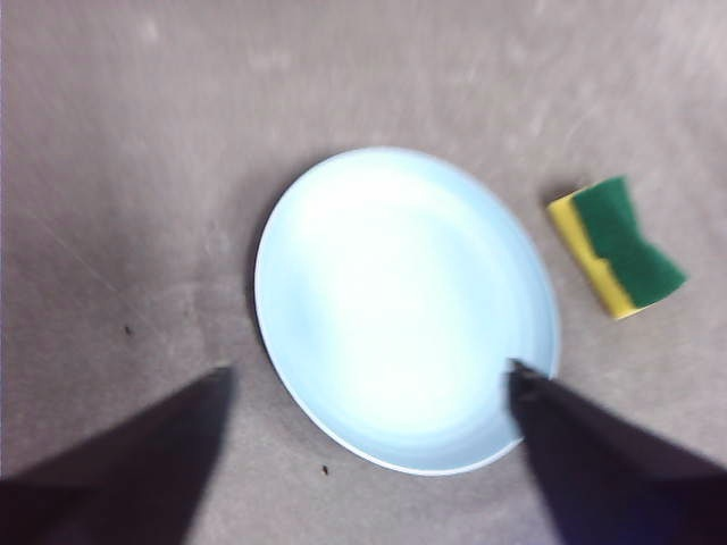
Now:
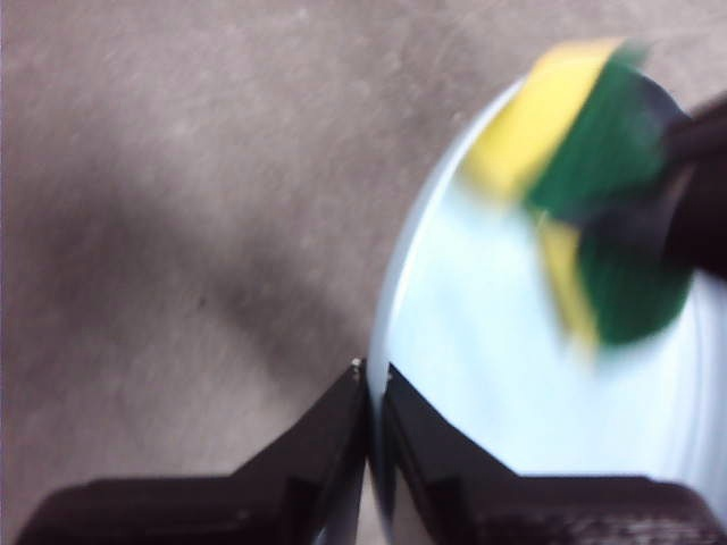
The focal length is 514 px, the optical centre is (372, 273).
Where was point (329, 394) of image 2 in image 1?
on the gripper
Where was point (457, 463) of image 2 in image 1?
on the gripper
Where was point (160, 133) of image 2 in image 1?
[365, 135]
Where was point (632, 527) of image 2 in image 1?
on the gripper
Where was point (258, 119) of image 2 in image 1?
[436, 142]
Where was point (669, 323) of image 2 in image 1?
out of view
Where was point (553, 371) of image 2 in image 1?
out of view
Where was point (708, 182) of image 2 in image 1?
out of view
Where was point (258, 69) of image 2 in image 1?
[440, 105]
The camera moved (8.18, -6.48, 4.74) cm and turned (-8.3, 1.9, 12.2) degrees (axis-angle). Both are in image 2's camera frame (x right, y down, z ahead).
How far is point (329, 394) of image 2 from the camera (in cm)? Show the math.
Match in image 1: it moves with the camera, so can't triangulate
Depth ≈ 10.9 cm
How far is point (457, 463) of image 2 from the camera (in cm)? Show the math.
Match in image 1: it moves with the camera, so can't triangulate
Depth ≈ 8.2 cm
